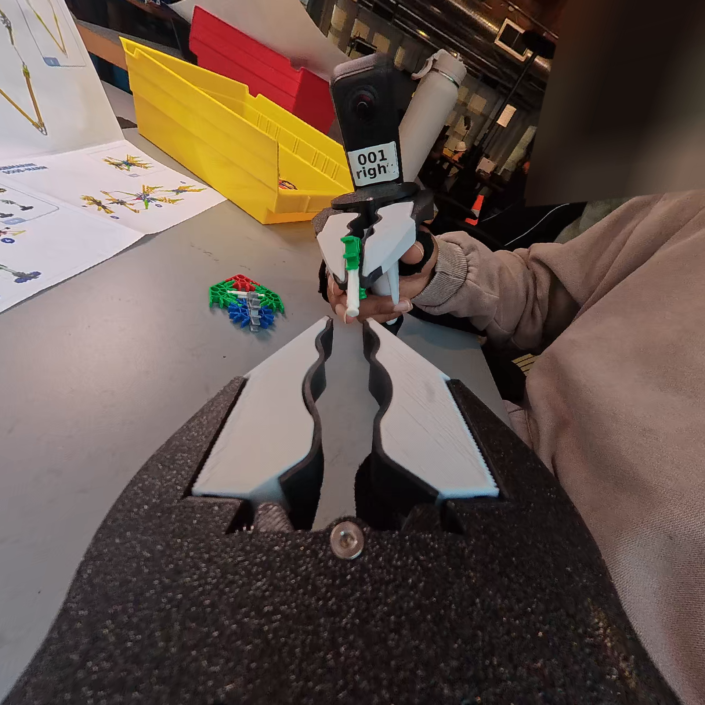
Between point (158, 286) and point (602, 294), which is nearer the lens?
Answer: point (158, 286)
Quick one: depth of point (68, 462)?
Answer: approximately 0.14 m
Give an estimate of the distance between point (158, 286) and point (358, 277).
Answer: approximately 0.19 m
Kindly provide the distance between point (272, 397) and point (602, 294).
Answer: approximately 0.37 m
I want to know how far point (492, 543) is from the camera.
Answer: approximately 0.06 m
